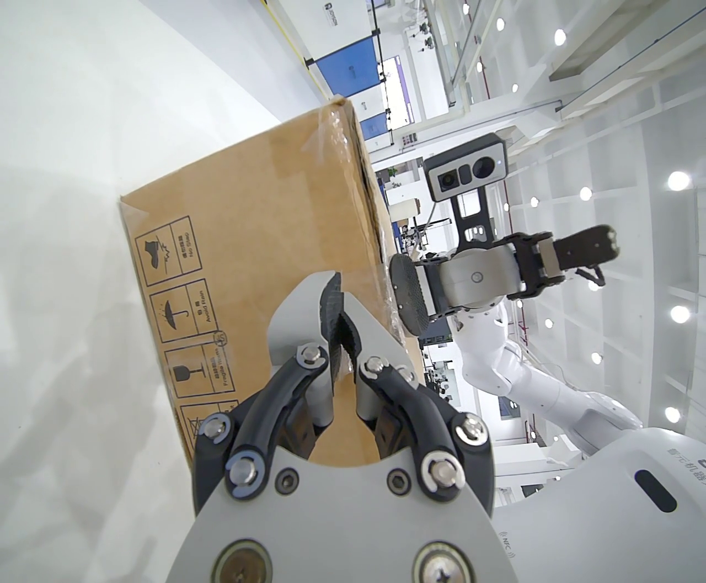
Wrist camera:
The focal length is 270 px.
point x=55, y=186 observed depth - 14 cm.
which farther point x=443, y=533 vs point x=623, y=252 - Point x=623, y=252.
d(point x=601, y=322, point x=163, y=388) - 894 cm.
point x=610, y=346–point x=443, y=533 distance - 898 cm.
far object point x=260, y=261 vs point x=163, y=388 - Point x=163, y=388.
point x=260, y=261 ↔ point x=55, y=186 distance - 12 cm.
